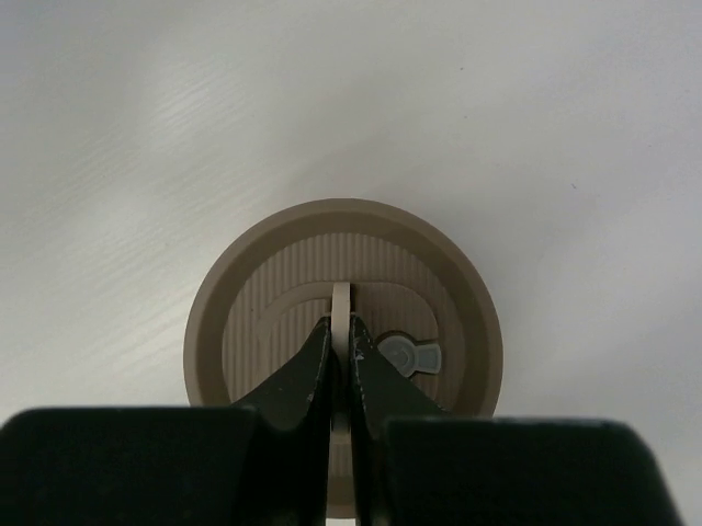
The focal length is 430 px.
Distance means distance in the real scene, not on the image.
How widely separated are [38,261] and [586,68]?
0.292m

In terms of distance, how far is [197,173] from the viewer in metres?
0.214

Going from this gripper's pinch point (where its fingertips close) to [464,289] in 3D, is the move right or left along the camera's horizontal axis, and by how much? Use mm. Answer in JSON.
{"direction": "right", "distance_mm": 44}

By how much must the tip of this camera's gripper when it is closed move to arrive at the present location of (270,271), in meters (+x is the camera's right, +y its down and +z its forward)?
(-0.025, -0.019, 0.007)

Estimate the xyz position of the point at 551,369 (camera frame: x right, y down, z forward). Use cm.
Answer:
(10.1, 5.2, 21.5)

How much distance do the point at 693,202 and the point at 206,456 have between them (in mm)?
262

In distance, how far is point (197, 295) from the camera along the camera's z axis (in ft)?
0.498

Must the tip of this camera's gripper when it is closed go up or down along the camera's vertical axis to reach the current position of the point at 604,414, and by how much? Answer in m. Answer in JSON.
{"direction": "down", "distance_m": 0.055}

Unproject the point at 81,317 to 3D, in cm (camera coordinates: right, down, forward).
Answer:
(-13.6, 2.6, 21.6)

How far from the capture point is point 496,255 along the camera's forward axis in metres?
0.214

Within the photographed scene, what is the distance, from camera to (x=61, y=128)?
214 mm

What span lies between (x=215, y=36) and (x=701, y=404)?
0.307 m

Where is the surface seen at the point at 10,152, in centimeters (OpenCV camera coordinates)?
(-17.2, -5.7, 21.4)

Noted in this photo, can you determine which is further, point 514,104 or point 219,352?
point 514,104

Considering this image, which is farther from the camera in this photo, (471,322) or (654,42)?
(654,42)

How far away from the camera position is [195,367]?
0.489 feet

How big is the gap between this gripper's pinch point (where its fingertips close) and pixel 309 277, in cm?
2.1

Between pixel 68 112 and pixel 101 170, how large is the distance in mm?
34

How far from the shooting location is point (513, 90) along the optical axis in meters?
0.212

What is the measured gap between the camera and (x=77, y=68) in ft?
0.699

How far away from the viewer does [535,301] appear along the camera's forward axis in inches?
8.44

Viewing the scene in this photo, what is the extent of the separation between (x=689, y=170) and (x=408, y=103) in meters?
0.145

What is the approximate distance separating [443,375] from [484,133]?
0.125 meters

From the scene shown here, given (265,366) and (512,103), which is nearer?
(265,366)

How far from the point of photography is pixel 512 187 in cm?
21.3
